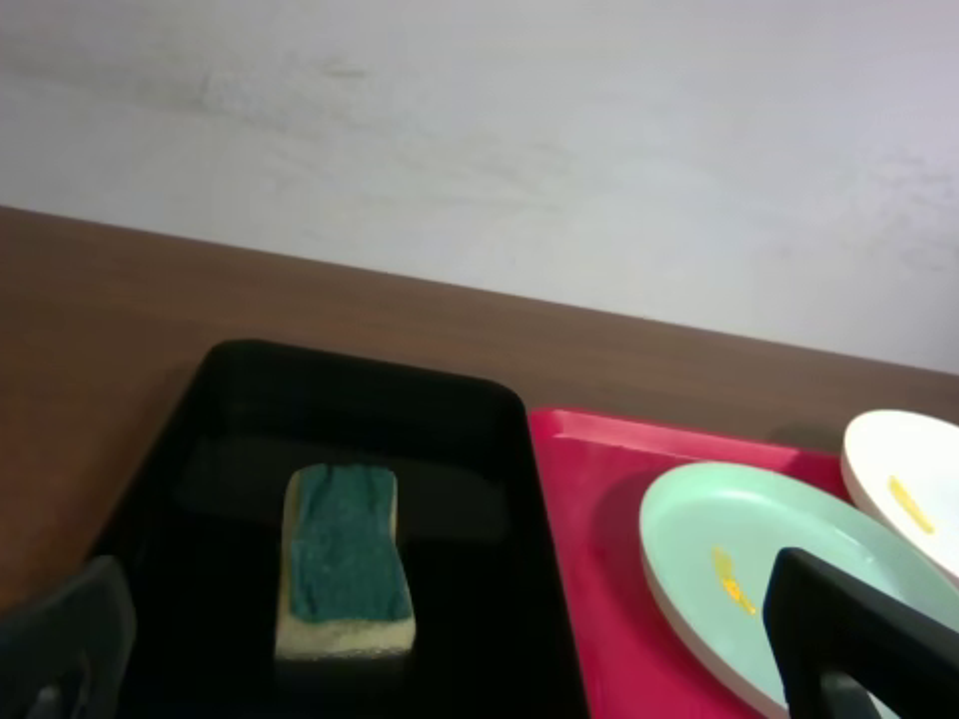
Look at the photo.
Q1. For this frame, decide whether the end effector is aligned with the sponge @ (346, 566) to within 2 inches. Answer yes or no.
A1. no

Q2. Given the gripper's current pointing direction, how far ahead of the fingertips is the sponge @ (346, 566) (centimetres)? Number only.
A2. 13.5

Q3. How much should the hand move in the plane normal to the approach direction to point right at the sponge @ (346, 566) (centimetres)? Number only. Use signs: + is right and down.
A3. -4.5, 12.5

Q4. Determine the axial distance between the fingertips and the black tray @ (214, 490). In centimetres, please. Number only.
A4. 19.4

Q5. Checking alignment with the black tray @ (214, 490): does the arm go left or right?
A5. left

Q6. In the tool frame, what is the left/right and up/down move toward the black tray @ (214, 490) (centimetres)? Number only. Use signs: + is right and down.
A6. -12.1, 13.1

